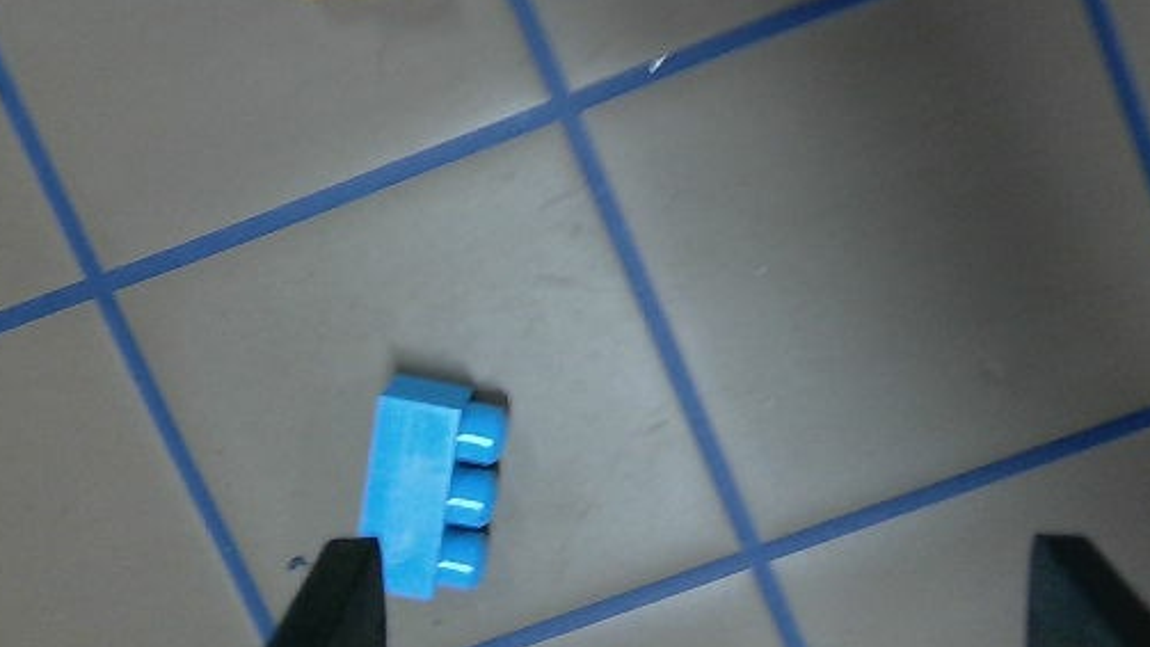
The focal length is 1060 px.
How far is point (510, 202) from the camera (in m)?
0.49
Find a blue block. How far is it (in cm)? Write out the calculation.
Position in the image: (437, 440)
Edge pixels: (413, 598), (446, 383)
Apparent size = sqrt((446 - 413)^2 + (598 - 383)^2) = 218 px
Physical size ≈ 9.9 cm
Distance = focal length * physical size / apparent size = 1060 * 9.9 / 218 = 48.1 cm
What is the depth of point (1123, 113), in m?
0.48
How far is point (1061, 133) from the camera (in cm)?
48.4
